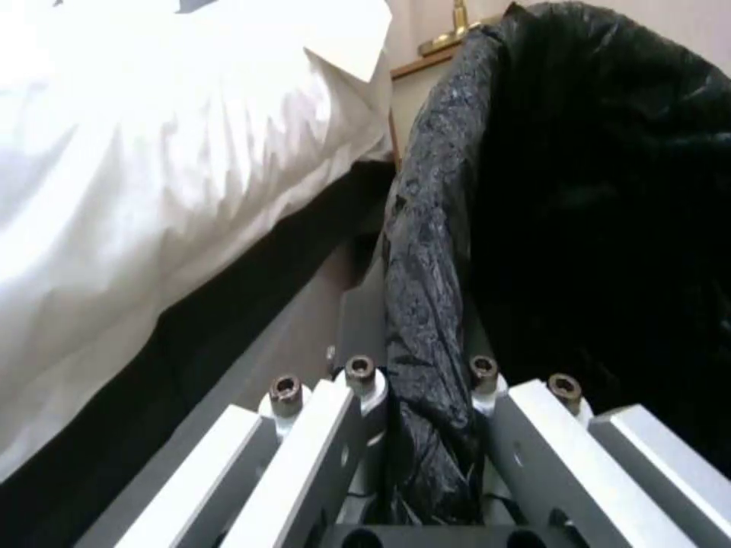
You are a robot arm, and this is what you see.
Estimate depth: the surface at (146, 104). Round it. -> about 38 cm
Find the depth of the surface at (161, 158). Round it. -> about 38 cm
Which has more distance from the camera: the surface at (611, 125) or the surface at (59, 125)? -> the surface at (59, 125)
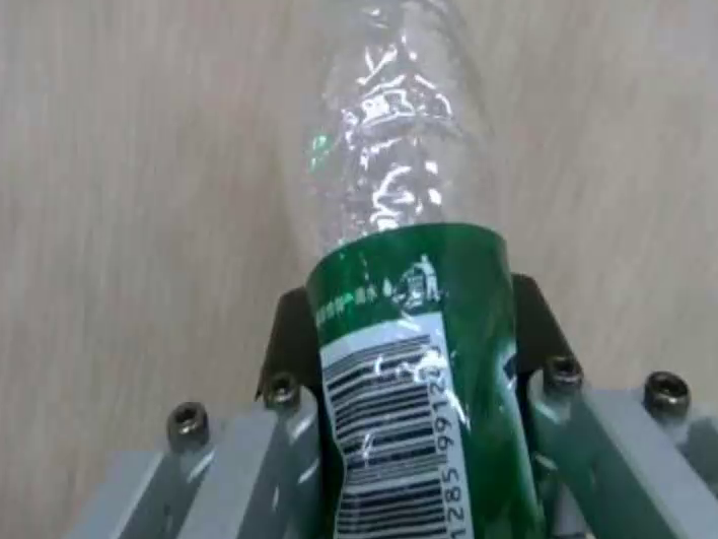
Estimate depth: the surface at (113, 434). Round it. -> about 17 cm
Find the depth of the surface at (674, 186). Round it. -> about 27 cm
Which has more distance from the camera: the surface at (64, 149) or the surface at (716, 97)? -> the surface at (716, 97)
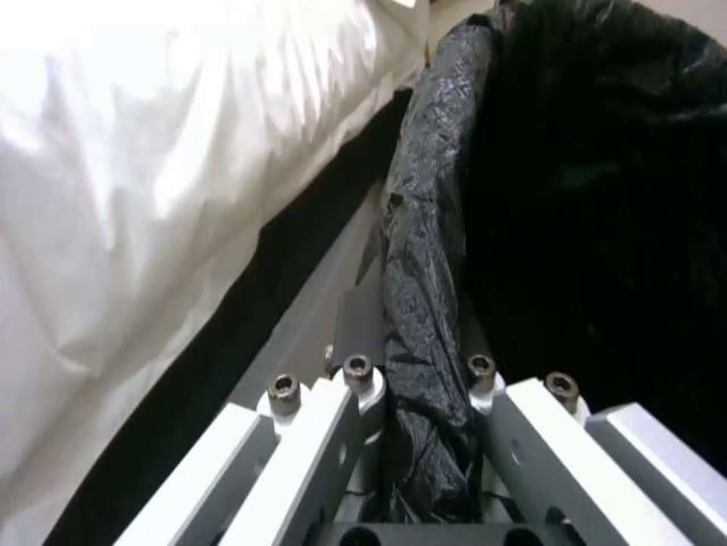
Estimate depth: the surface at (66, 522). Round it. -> about 28 cm
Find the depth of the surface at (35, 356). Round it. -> about 23 cm
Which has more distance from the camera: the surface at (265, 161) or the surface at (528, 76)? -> the surface at (265, 161)
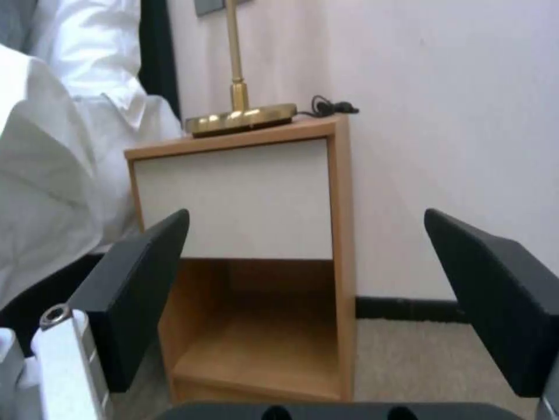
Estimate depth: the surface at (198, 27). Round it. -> about 77 cm
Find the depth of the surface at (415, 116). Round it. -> about 67 cm
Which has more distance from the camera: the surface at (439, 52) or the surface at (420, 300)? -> the surface at (420, 300)
